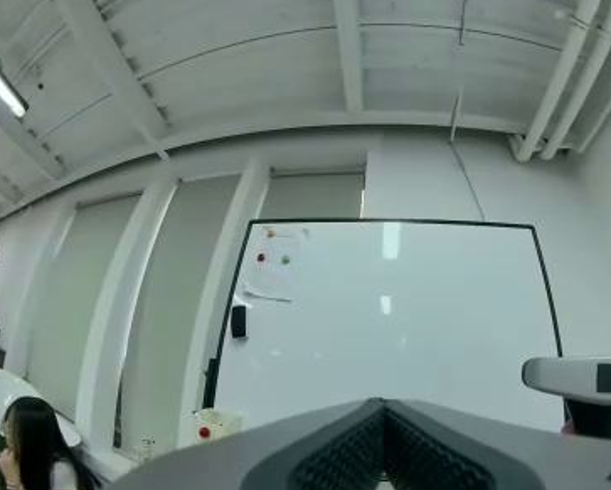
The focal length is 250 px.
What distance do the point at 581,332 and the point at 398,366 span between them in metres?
1.029

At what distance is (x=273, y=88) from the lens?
1.766 metres

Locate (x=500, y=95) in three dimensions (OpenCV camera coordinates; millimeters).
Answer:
(1228, -1093, 1290)

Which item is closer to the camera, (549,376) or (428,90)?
(549,376)

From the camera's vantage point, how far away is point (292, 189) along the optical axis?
6.306 feet

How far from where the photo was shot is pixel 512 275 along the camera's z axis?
704mm

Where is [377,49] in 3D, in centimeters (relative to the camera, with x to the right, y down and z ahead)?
(36.7, -123.5, 137.3)

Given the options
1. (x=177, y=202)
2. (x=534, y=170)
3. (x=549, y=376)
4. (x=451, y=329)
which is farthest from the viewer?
(x=177, y=202)

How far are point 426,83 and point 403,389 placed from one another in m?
1.804

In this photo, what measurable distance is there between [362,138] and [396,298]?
1327 mm

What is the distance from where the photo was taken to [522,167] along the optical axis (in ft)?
4.259

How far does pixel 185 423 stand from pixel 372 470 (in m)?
1.417

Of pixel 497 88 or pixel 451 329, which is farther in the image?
pixel 497 88

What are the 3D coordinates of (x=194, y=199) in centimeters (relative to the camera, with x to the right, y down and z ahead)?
(-92.1, -38.0, 215.3)

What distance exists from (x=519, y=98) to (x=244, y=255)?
1.977 m

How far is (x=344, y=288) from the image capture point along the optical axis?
0.862 meters

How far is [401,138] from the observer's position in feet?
5.439

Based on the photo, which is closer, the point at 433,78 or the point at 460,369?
the point at 460,369

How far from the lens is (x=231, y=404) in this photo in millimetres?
769

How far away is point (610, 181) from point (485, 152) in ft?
2.758

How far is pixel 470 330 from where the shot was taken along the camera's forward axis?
66.2 centimetres

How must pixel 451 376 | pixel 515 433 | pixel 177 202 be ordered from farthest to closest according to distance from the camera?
pixel 177 202
pixel 451 376
pixel 515 433

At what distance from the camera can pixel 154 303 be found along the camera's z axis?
5.896 ft
